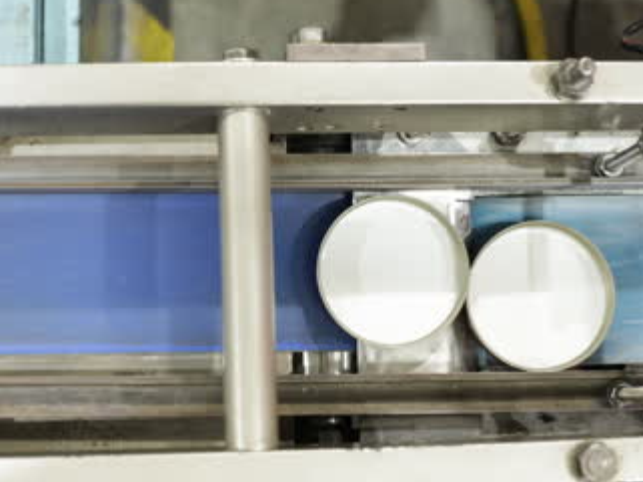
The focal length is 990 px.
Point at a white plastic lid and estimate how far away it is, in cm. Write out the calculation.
Location: (391, 271)
Edge pixels: (317, 259), (465, 283)
Apparent span = sqrt((465 - 317)^2 + (283 - 259)^2) = 150 px
Real span: about 9.4 cm
Depth = focal length * real span / apparent span = 990 * 9.4 / 150 = 62.0 cm
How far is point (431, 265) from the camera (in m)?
0.62
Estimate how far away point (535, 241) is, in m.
0.63
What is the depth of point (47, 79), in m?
0.54
